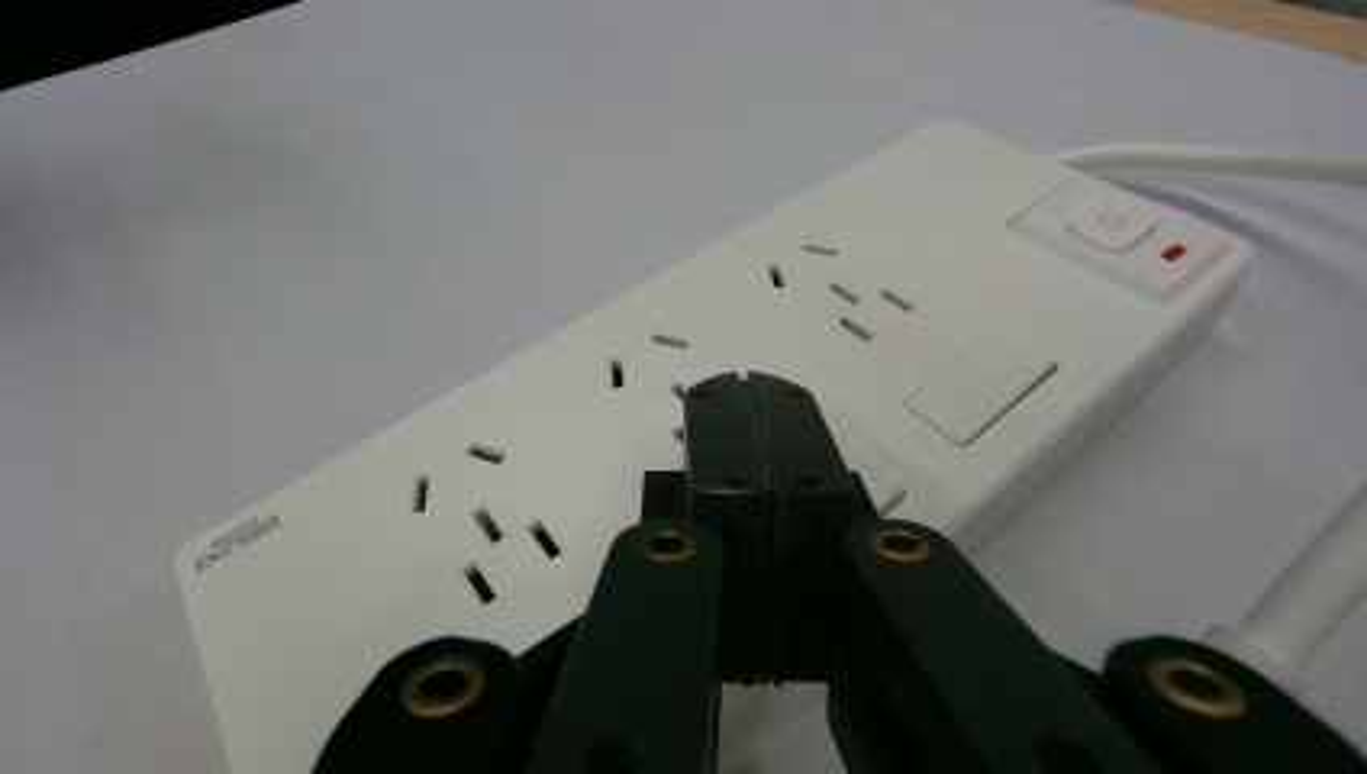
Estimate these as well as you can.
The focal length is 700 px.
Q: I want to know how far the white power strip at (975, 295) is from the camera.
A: 14.8 centimeters
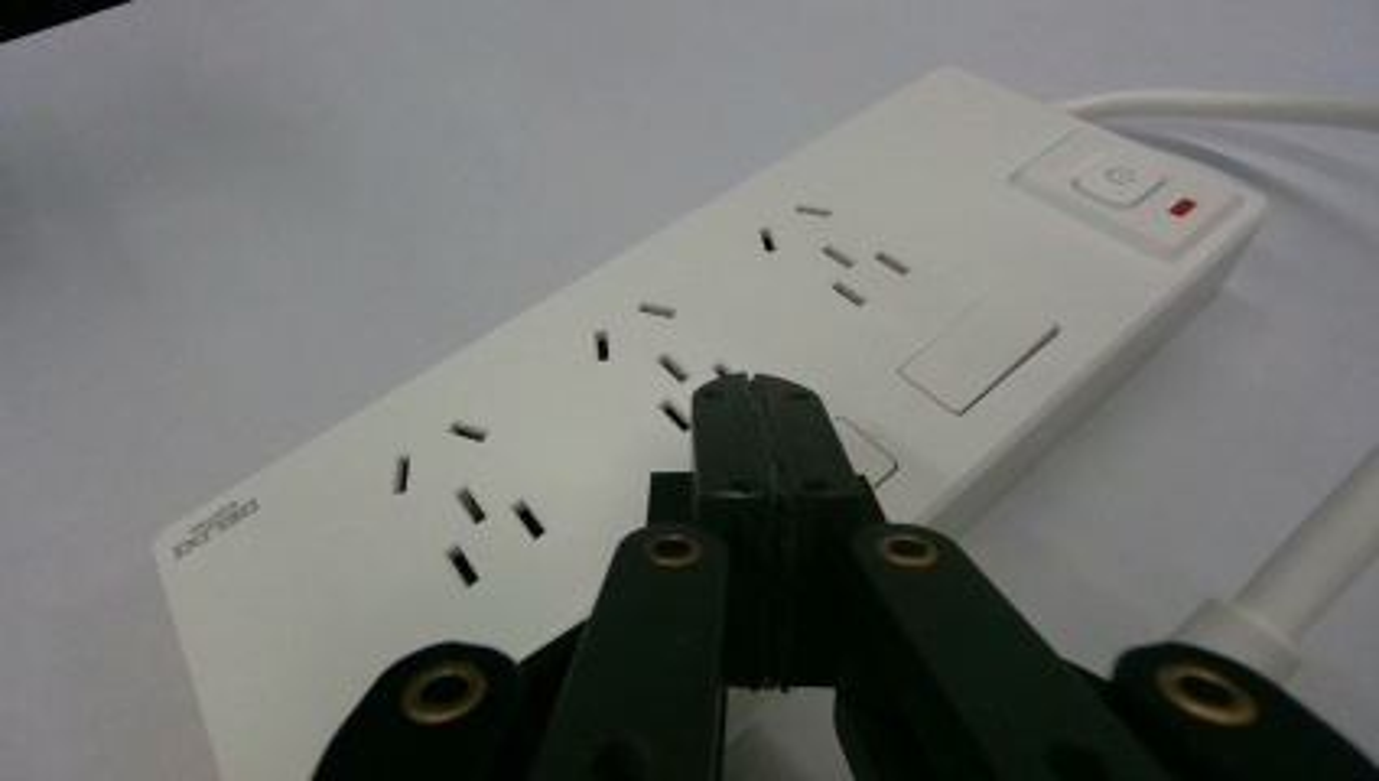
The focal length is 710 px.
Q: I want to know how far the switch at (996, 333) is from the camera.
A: 13.0 centimeters
